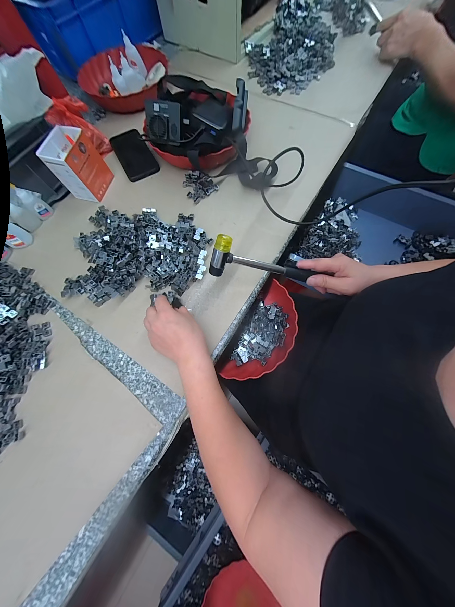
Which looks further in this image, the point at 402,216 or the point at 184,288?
the point at 402,216

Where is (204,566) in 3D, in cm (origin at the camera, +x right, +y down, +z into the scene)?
(-7.1, 81.3, 60.2)

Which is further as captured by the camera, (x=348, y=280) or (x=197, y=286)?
(x=197, y=286)

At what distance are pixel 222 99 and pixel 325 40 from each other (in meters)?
0.444

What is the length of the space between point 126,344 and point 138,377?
0.204 feet

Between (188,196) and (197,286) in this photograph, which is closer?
(197,286)

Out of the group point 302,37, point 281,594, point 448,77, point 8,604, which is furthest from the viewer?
point 302,37

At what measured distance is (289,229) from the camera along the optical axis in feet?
1.330

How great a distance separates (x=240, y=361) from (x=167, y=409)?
7.06 inches

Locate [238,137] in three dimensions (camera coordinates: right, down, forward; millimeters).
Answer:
(23, -357, 418)

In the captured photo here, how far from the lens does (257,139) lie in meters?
0.533

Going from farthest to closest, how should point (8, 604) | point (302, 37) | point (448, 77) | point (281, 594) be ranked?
point (302, 37), point (448, 77), point (8, 604), point (281, 594)

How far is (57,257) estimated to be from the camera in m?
0.414

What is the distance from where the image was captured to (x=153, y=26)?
663 millimetres

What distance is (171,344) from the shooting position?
0.922ft

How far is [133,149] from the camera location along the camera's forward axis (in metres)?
0.507

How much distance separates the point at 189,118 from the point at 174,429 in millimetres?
625

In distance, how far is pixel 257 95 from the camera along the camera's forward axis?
564mm

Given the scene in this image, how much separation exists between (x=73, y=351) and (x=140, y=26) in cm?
104.6

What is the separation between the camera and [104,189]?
1.502ft

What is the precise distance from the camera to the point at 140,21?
63.6 centimetres

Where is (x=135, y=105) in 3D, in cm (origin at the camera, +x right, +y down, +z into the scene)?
(-25.2, -54.4, 53.4)

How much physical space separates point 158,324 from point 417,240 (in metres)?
0.878
